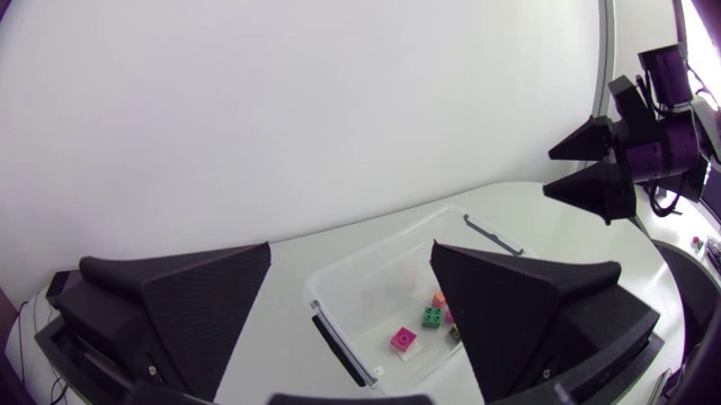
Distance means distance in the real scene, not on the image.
Q: dist the spot at (313,95) to the spot at (366,308)?
A: 41 cm
Q: At what distance from the camera does the duplo bricks @ (402,339) appear?
A: 36 cm
Q: Does the spot at (394,251) lie farther from the camera than the spot at (445,282)? Yes or no?
A: yes
Q: Along the camera's optical axis, how much farther is the spot at (432,127) than the spot at (366,308)?
A: 26 cm
Q: Distance from camera to the spot at (319,335): does it exceed 94 cm? Yes or no?
A: no
